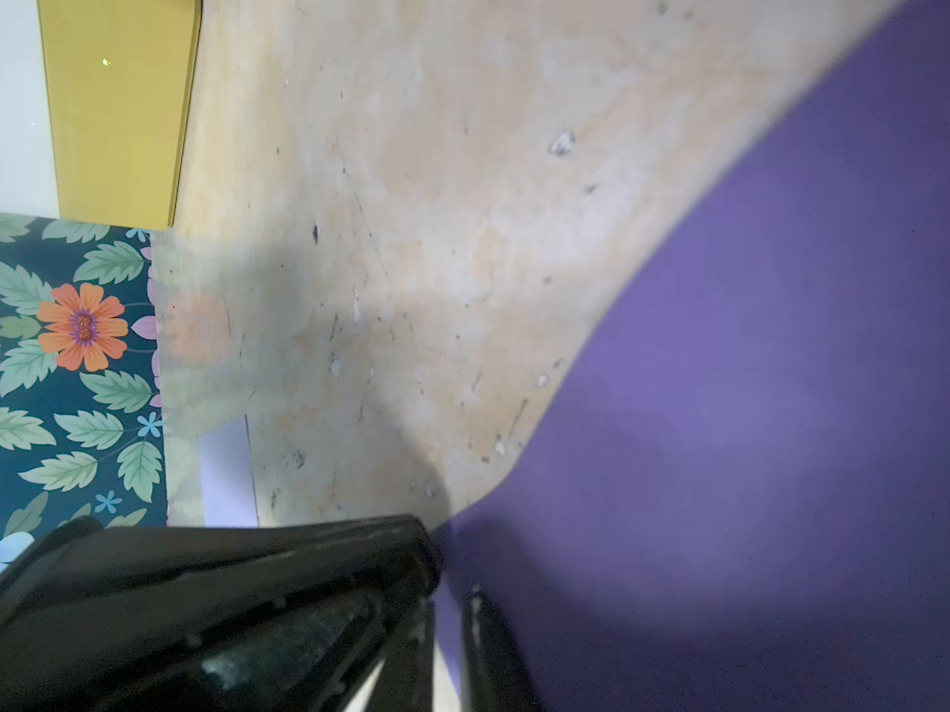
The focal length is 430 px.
Where in the image can you see any paper? (765, 431)
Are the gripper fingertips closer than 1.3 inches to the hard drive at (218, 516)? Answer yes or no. Not visible.
